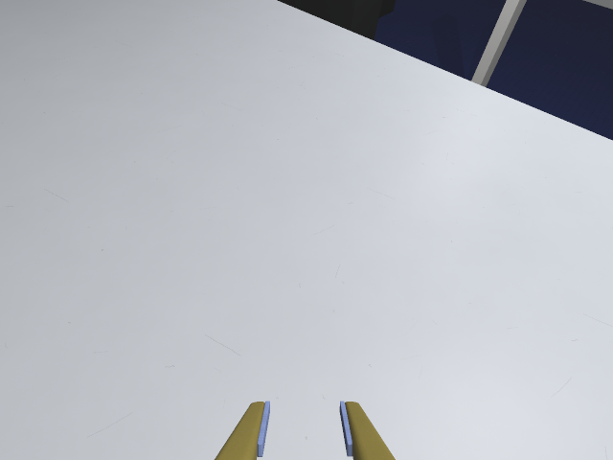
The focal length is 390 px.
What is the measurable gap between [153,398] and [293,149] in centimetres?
27.5

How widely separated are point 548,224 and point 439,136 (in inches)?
6.16

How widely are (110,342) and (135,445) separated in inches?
2.79

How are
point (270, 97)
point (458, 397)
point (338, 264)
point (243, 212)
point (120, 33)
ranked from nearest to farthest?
point (458, 397) → point (338, 264) → point (243, 212) → point (270, 97) → point (120, 33)

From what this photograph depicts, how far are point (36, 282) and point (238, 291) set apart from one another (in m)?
0.149

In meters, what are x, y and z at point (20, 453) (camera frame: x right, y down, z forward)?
(-0.162, 0.126, 0.221)

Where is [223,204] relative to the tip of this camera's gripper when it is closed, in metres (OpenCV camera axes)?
(-0.076, -0.090, 0.214)

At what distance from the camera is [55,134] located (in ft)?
1.325

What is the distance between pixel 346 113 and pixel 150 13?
0.380 m

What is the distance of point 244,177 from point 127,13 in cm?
42.0

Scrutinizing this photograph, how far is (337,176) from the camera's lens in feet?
1.318

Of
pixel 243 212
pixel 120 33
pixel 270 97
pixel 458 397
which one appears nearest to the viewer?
pixel 458 397

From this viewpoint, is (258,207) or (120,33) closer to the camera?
(258,207)

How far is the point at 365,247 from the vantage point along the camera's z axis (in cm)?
34.3

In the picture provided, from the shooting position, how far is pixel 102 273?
30.2cm

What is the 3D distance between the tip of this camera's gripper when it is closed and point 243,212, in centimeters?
23.3

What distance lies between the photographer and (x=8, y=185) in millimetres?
352

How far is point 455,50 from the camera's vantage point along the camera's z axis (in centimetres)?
246.0

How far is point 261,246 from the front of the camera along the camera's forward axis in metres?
0.333

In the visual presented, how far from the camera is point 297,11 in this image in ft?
2.228

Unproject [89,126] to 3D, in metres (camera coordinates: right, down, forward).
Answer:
(-0.232, -0.110, 0.417)

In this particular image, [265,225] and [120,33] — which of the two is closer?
[265,225]

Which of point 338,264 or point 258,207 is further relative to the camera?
point 258,207

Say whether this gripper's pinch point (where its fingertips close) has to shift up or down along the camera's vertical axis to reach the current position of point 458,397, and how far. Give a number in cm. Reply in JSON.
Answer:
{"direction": "down", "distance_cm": 4.7}

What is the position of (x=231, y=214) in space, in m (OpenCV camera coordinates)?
(-0.068, -0.014, 0.354)

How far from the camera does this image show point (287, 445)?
23.6 centimetres

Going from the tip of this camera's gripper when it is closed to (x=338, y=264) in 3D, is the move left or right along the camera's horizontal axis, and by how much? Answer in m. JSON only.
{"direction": "right", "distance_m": 0.028}
